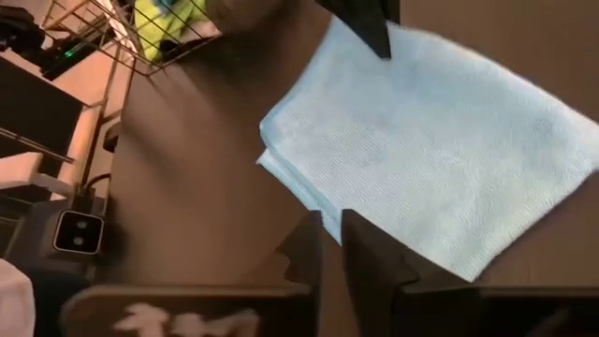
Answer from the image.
How far off is the point at x=187, y=254 from whoever took this picture?
272 millimetres
distance from camera to the point at x=205, y=127?
334 millimetres
How far is the point at x=187, y=254 from the point at x=243, y=144?
113 millimetres
Depth estimate for the point at x=243, y=144, please.
297 millimetres
